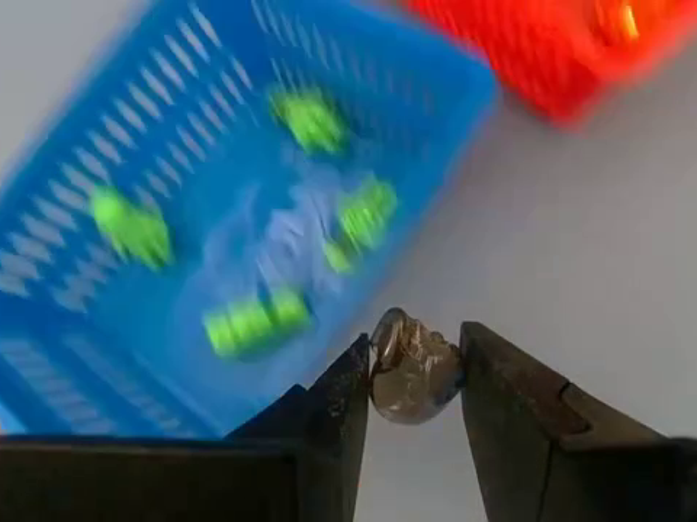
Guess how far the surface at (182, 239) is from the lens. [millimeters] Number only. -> 191
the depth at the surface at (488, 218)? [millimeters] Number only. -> 171
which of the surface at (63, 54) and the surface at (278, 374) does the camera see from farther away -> surface at (63, 54)
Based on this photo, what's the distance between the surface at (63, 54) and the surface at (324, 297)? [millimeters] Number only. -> 186
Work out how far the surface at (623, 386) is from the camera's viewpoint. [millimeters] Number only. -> 149
